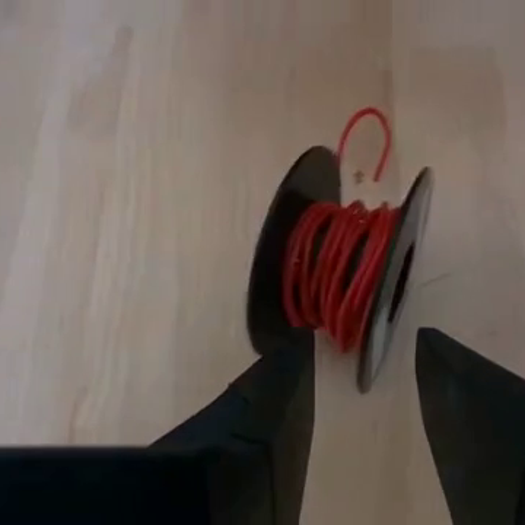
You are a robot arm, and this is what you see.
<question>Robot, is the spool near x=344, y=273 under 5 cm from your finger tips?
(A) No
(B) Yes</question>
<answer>B</answer>
